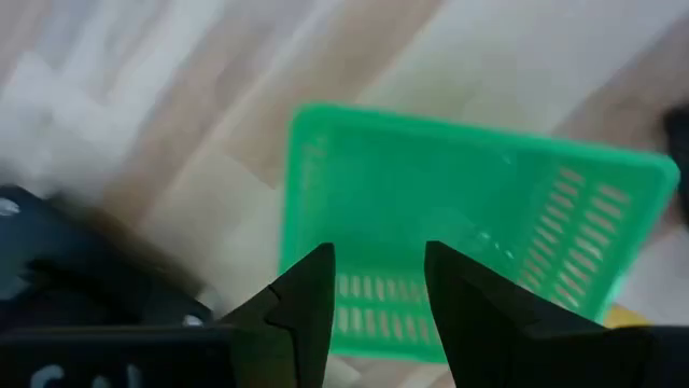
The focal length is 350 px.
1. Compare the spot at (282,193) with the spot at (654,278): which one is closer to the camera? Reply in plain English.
It's the spot at (282,193).
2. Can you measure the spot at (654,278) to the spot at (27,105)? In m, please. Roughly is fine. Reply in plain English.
Looks like 0.38 meters.
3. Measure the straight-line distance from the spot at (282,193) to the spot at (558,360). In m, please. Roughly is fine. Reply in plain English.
About 0.17 meters apart.
